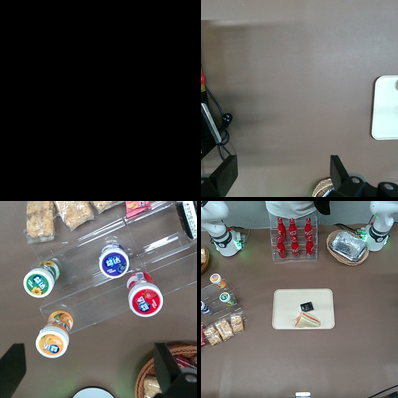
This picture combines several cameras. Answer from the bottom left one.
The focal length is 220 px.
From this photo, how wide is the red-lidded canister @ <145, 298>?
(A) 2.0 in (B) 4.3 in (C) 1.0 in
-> A
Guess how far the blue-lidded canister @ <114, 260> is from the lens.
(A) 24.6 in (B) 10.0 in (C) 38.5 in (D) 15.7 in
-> D
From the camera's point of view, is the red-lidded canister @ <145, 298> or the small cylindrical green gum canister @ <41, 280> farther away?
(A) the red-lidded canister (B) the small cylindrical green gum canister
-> B
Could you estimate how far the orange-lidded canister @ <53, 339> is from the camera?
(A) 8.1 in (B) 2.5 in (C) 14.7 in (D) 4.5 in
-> C
